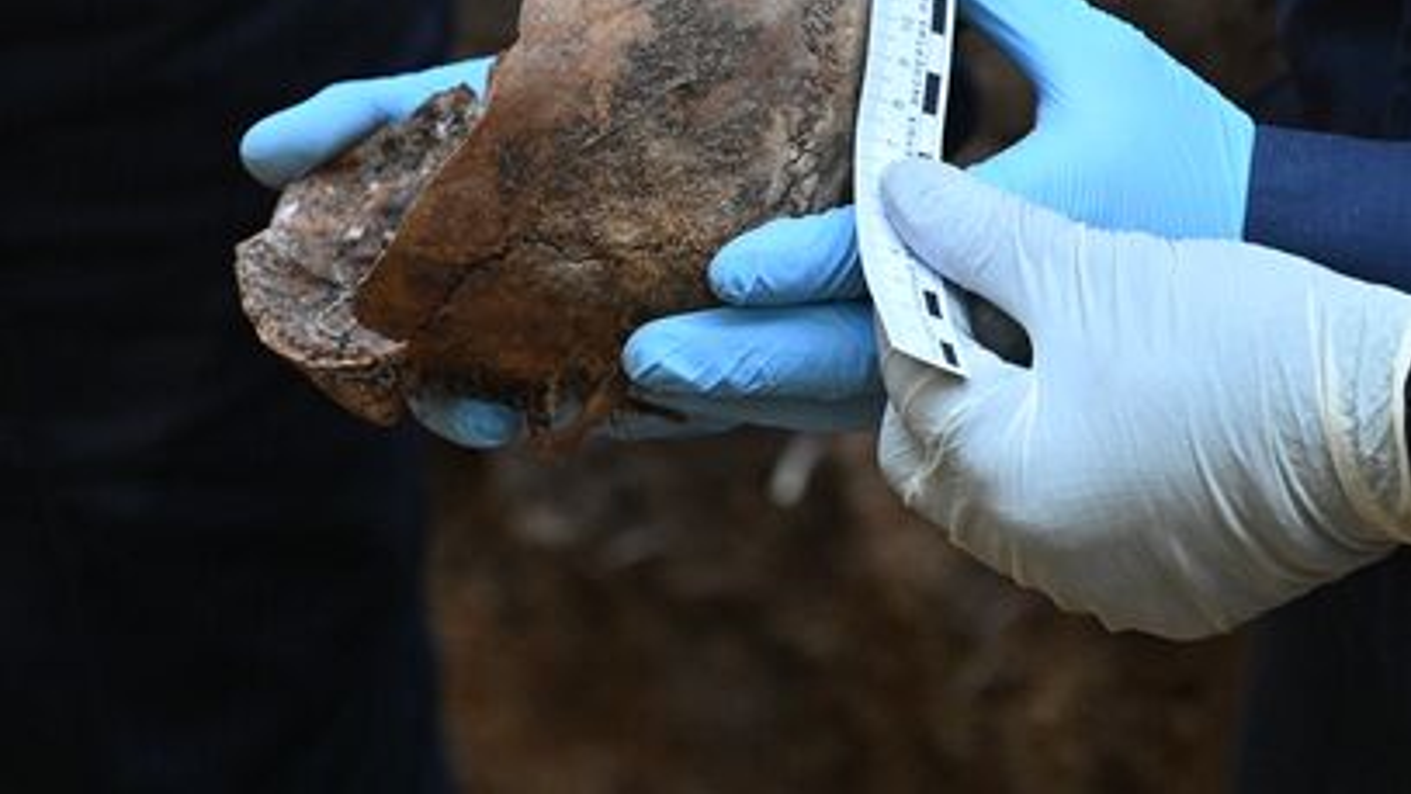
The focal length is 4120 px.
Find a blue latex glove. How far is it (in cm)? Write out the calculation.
Pixel: (1069, 168)
Edge pixels: (611, 431), (1187, 71)
Size in the image = √((1187 − 611)² + (431 − 71)²) = 679 px
True size ≈ 18.0 cm
Distance from the camera = focal length × true size ÷ size in the image = 4120 × 18.0 ÷ 679 = 109.2 cm
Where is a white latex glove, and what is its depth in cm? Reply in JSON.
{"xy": [1152, 410], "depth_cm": 102.2}
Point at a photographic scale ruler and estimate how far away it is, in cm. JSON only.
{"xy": [910, 81], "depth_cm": 109.5}
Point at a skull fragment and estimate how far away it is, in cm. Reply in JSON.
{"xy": [601, 84], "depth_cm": 106.0}
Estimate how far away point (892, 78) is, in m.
1.093
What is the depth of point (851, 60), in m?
1.090
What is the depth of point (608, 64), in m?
1.060
